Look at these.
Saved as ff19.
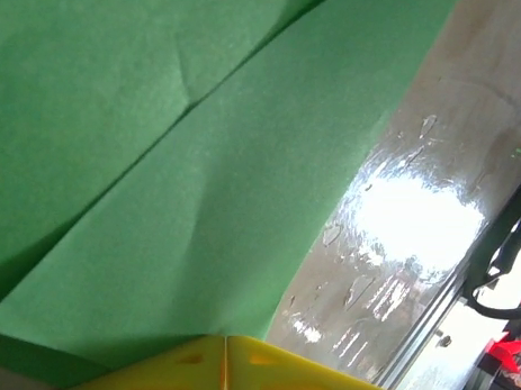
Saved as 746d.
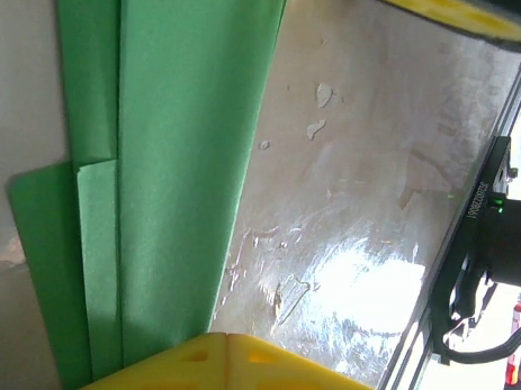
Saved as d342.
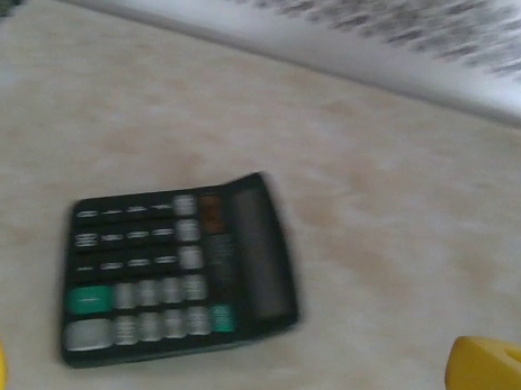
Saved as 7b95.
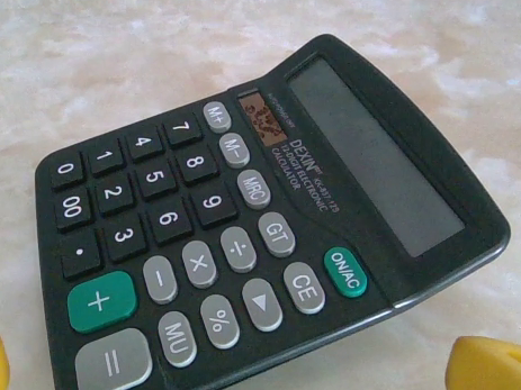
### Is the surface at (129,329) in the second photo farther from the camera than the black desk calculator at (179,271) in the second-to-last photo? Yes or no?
no

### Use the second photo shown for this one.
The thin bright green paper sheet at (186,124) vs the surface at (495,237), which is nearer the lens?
the thin bright green paper sheet at (186,124)

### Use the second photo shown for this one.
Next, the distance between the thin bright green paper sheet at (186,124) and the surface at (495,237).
295 mm

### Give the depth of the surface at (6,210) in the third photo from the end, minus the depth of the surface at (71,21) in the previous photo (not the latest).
-411 mm

